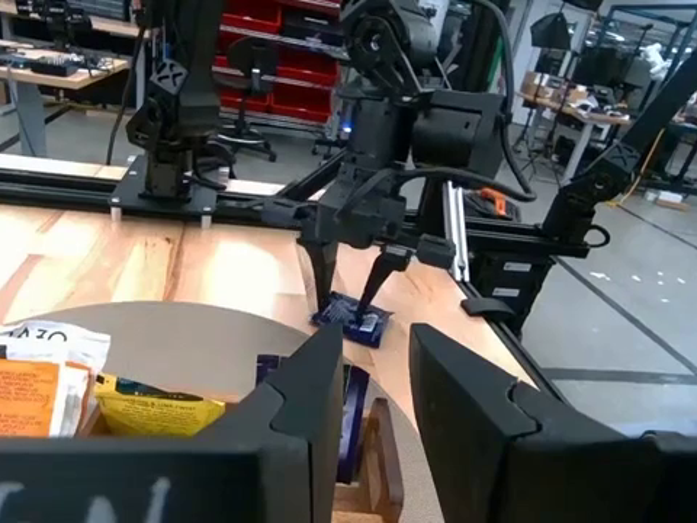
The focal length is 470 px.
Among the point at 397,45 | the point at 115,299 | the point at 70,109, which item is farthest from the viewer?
the point at 70,109

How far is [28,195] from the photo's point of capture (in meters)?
0.547

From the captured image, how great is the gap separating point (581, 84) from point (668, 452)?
523.9cm

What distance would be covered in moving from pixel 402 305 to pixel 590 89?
4868mm

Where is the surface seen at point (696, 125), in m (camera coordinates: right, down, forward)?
(3.348, -1.308, 4.591)

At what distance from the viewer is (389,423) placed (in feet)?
0.844

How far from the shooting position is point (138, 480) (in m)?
0.034

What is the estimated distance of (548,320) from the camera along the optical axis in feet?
7.710

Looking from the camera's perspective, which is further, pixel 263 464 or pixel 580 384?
pixel 580 384

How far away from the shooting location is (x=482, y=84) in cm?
58.9

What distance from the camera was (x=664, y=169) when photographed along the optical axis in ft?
15.969

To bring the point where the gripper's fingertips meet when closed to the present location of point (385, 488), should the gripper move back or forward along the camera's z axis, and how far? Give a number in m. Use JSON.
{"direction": "forward", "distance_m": 0.117}

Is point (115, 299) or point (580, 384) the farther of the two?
point (580, 384)

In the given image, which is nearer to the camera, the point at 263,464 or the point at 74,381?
the point at 263,464

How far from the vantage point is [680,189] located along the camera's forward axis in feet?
15.910

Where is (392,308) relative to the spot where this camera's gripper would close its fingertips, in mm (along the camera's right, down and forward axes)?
(40, 30, 390)

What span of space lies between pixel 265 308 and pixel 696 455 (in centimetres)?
43.2

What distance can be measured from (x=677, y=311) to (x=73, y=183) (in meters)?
3.151

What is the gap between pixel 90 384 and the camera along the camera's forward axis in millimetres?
231

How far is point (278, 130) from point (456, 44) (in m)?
3.758

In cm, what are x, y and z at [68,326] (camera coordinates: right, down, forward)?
(-15.4, 3.6, 25.2)

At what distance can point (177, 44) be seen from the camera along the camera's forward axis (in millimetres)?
500

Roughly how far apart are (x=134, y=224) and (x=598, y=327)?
7.917 ft

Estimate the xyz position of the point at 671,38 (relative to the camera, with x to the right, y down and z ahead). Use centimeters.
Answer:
(296.7, -204.8, 438.0)

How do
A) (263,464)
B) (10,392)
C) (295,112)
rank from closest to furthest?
1. (263,464)
2. (10,392)
3. (295,112)

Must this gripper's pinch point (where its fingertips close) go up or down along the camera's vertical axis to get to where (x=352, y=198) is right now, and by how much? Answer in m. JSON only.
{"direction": "up", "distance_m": 0.071}

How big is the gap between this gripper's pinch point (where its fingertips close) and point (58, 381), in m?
0.191
